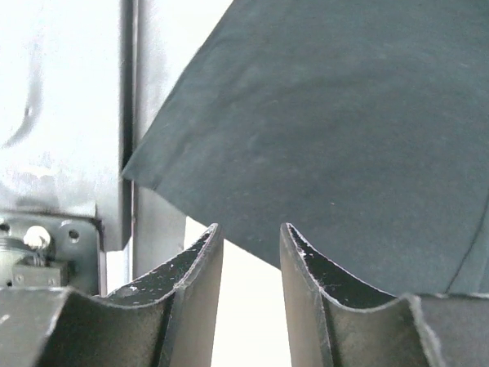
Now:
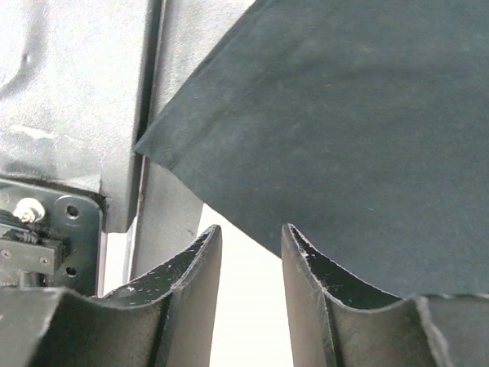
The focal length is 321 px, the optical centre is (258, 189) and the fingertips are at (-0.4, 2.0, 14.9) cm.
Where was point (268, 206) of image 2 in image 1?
[242, 211]
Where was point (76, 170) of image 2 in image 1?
[74, 199]
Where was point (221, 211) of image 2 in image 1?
[202, 221]
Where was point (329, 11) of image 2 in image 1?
[263, 42]
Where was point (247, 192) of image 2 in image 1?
[221, 201]
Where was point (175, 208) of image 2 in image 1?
[164, 225]
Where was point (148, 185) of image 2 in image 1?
[139, 208]
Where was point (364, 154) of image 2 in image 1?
[316, 154]
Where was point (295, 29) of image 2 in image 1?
[238, 60]
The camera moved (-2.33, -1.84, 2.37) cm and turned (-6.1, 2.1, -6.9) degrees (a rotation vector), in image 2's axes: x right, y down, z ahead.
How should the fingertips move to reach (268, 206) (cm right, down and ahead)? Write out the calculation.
Same point in image 1: (242, 211)
Lens distortion: small
Without the rotation = (242, 211) rotated by (6.1, -2.1, 6.9) degrees = (230, 174)
Shift in x = 230 - 268 = -38 px
Pixels from centre = 230 - 258 = -28 px
Depth = (focal length · move right - pixels from centre · move ahead) / shift = (321 · (-2.33) - (-28) · 2.37) / (-38) = (-747.93 - (-66.36)) / (-38) = -681.57 / (-38) = 17.9 cm
Right of the camera = (x - centre x) · depth / focal length = (268 - 258) · 17.9 / 321 = 0.6 cm
Down from the camera = (y - centre y) · depth / focal length = (206 - 189) · 17.9 / 321 = 0.9 cm
From the fingertips = (right, down, depth) - fingertips = (0.6, 0.9, 17.9) - (-0.4, 2.0, 14.9) = (1.0, -1.1, 3.0) cm
Between the fingers? no
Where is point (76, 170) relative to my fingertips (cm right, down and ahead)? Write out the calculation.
Same point in image 1: (74, 199)
Lens distortion: small
Without the rotation = (74, 199) rotated by (6.1, -2.1, 6.9) degrees = (59, 141)
Shift in y = 141 - 170 = -29 px
Pixels from centre = 141 - 189 = -48 px
Depth = (focal length · move down - pixels from centre · move ahead) / shift = (321 · (-1.84) - (-48) · 2.37) / (-29) = (-590.64 - (-113.76)) / (-29) = -476.88 / (-29) = 16.4 cm
Right of the camera = (x - centre x) · depth / focal length = (76 - 258) · 16.4 / 321 = -9.3 cm
Down from the camera = (y - centre y) · depth / focal length = (170 - 189) · 16.4 / 321 = -1.0 cm
From the fingertips = (right, down, depth) - fingertips = (-9.3, -1.0, 16.4) - (-0.4, 2.0, 14.9) = (-8.9, -3.0, 1.5) cm
Between the fingers? no
